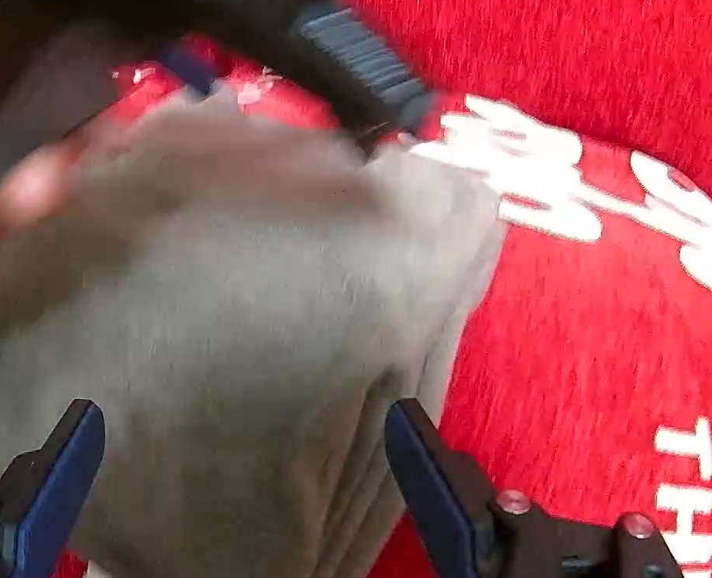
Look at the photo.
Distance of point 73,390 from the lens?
Depth: 14.4 centimetres.
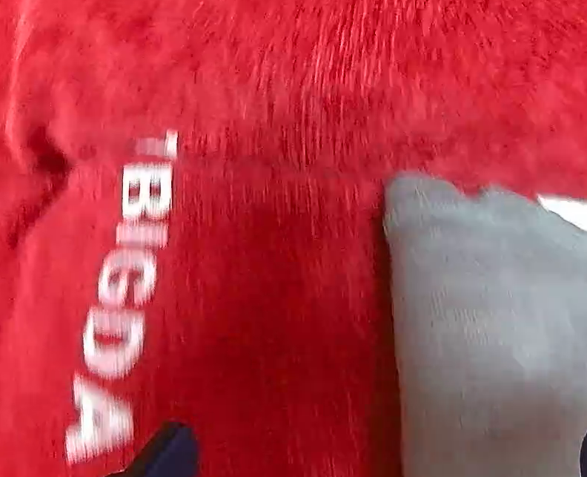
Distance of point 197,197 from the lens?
Depth: 23.7 centimetres.
